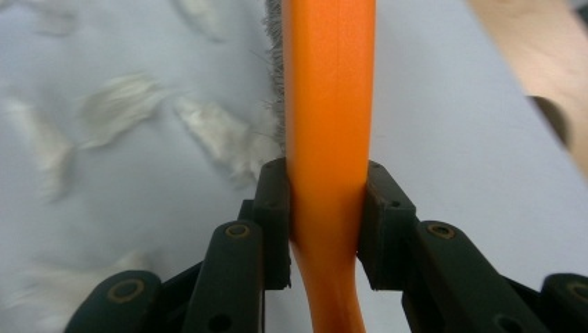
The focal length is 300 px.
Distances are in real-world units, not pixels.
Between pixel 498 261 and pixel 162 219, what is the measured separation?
18.5cm

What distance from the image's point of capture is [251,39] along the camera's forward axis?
0.541ft

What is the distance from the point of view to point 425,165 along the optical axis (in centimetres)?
17.1

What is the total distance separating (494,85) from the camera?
7.34 inches

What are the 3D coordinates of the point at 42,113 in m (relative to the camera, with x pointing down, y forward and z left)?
(-0.025, 0.141, 0.118)

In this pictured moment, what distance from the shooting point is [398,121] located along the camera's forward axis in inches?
6.79

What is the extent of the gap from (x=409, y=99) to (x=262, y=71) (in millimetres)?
86

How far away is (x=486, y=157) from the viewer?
0.586ft

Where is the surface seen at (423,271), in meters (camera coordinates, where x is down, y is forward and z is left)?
(0.023, 0.065, -0.028)

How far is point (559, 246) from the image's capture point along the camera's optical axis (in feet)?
0.59

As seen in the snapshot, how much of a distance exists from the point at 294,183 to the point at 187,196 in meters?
0.08

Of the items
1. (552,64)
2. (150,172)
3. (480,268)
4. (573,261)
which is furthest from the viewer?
(552,64)

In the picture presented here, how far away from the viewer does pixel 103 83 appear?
0.15 meters

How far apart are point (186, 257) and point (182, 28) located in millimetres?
119

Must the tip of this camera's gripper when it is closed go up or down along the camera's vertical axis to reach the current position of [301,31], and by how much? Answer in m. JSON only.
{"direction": "up", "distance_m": 0.040}

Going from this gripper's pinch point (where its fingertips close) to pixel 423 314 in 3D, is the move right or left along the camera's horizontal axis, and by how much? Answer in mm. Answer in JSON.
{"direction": "right", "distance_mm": 20}

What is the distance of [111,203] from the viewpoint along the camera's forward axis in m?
0.14

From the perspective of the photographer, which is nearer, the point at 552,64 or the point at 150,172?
the point at 150,172

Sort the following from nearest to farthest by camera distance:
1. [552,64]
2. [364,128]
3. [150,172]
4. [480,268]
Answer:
[480,268], [364,128], [150,172], [552,64]

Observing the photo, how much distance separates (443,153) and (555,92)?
12.2 cm

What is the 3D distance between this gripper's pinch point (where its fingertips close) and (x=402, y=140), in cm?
8.2

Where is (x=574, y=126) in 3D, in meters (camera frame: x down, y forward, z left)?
(-0.028, 0.217, -0.204)

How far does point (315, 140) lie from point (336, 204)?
19 mm

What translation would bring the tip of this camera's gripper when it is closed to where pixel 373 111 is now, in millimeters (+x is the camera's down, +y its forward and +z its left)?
(-37, 58, -37)

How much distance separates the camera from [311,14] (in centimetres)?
7.2

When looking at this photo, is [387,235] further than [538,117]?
No

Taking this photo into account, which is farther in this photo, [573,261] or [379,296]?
[573,261]
